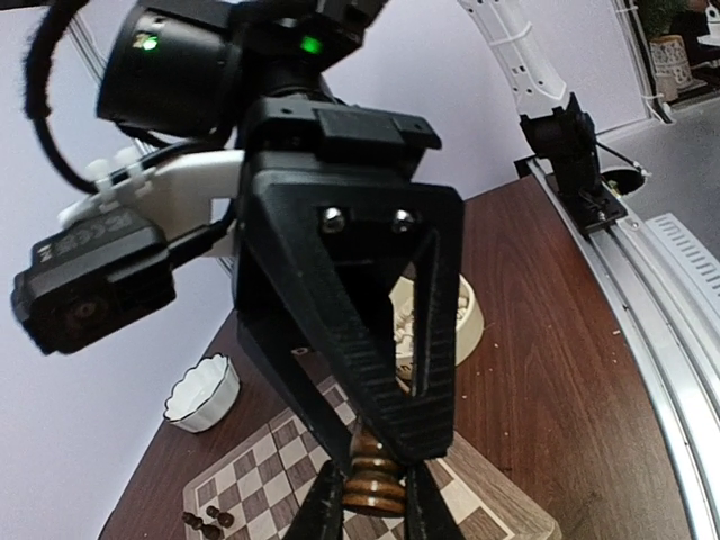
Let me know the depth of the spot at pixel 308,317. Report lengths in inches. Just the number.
3.6
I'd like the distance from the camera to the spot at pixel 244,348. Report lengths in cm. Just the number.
14.4
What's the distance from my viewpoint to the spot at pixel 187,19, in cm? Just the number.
12.3
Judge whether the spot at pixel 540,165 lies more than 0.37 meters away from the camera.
yes
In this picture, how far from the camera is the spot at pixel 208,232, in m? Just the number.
0.125
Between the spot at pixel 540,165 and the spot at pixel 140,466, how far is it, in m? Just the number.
0.879
